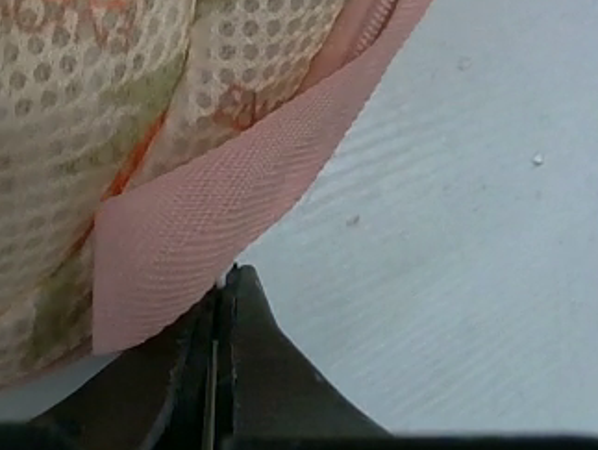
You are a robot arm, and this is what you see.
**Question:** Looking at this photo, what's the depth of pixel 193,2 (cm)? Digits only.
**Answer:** 10.0

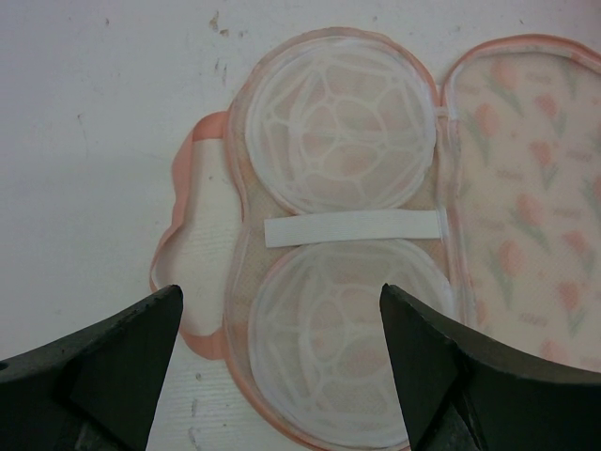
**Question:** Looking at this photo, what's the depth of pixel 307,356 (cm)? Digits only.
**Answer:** 27.8

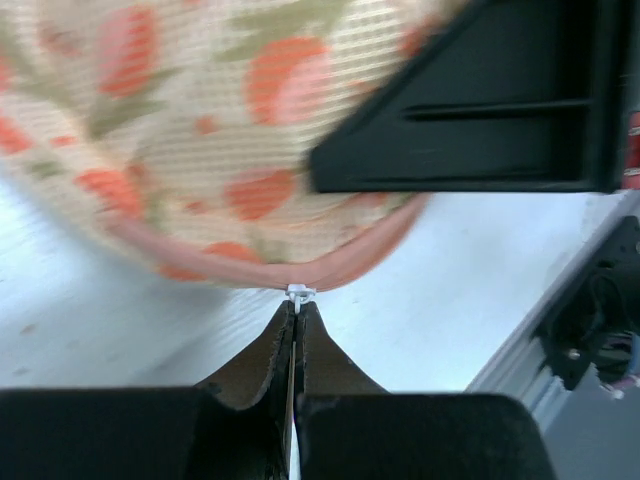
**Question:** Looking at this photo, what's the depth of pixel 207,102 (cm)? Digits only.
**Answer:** 11.4

